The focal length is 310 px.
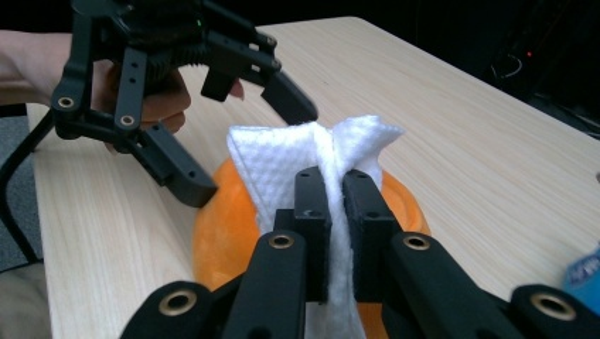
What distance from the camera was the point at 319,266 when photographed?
0.252ft

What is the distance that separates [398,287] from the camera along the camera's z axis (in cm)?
6.6

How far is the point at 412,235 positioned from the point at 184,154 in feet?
0.370

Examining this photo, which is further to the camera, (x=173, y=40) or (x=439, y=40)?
(x=439, y=40)

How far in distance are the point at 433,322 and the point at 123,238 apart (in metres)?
0.241

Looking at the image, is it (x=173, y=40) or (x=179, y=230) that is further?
(x=179, y=230)

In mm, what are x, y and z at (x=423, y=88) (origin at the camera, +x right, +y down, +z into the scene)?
(189, -125, 463)

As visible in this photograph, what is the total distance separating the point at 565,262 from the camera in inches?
10.05

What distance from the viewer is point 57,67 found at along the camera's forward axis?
0.623 ft

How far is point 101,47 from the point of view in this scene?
0.548ft

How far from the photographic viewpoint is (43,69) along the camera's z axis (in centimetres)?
19.5

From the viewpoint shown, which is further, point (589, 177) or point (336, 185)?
point (589, 177)

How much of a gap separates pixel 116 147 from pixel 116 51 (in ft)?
0.192

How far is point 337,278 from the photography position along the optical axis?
82mm

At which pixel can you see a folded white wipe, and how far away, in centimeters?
(312, 151), 11.6 centimeters

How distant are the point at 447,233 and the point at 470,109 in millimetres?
246

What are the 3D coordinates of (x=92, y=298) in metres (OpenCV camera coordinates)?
(-0.134, 0.084, 0.199)

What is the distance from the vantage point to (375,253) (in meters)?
0.076
